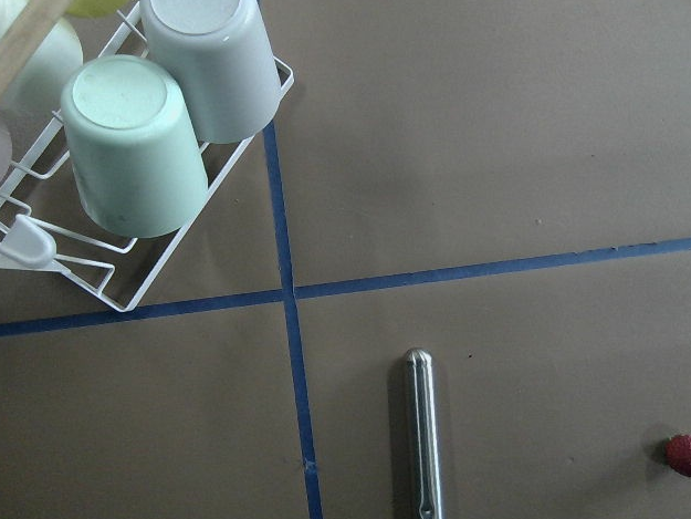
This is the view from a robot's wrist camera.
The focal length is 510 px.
Find the distance between the surface at 242,240 and the camera. No need to be exact. Tell me briefly.
Answer: Somewhere near 16 inches.
Find the distance between the surface at 150,314 and the camera. No need to be exact. Tell me briefly.
Answer: Somewhere near 16 inches.
Find the distance between the surface at 572,382 and the camera. No need to be exact. Tell me briefly.
Answer: Somewhere near 16 inches.
Find the distance between the surface at 4,310 and the camera. No need to be exact. Tell me briefly.
Answer: Somewhere near 15 inches.
Find the distance between the surface at 307,53 and the camera. No need to be exact. Tell me briefly.
Answer: Somewhere near 16 inches.
